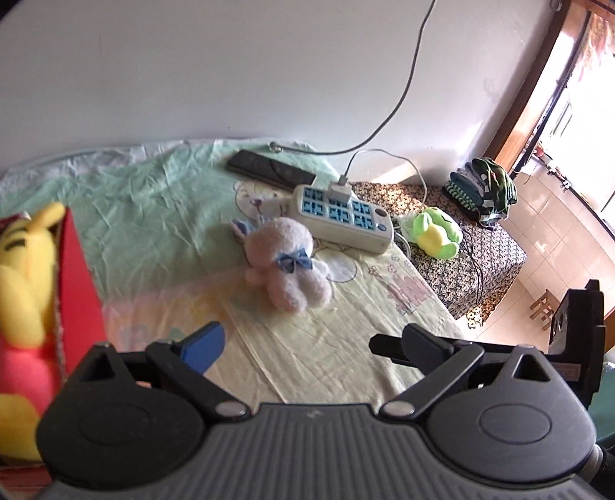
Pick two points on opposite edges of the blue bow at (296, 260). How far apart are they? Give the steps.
True span ≈ 4.0 cm
Opposite edges: (278, 265), (311, 257)
Span in the image = √((311 − 278)² + (265 − 257)²) = 34 px
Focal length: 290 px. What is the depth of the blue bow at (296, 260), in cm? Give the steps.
Depth = focal length × true span ÷ span in the image = 290 × 4.0 ÷ 34 = 34.1 cm
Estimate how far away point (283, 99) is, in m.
0.559
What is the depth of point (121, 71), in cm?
33.8
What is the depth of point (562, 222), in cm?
167.4
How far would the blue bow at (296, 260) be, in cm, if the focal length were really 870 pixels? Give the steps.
Depth = focal length × true span ÷ span in the image = 870 × 4.0 ÷ 34 = 102.4 cm
